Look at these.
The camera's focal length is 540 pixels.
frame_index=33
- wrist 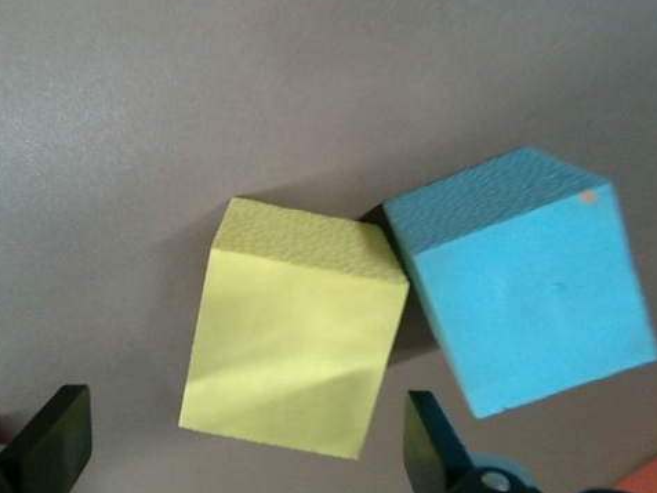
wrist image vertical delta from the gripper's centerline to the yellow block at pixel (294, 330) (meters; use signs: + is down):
-0.028
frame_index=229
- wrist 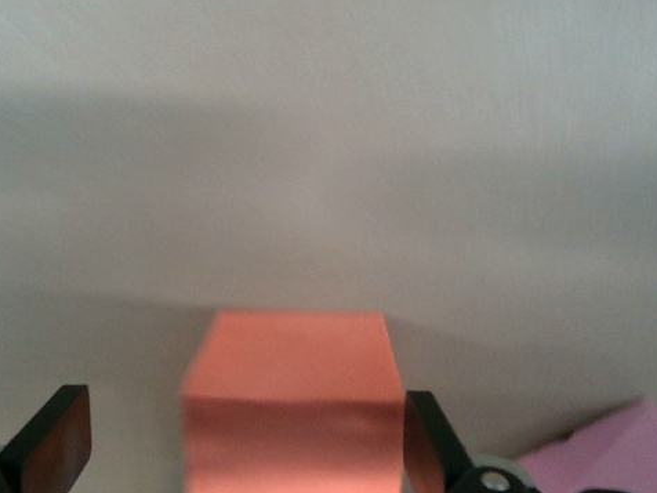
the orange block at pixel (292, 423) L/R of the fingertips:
right
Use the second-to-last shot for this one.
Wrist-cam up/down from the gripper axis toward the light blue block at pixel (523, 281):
up
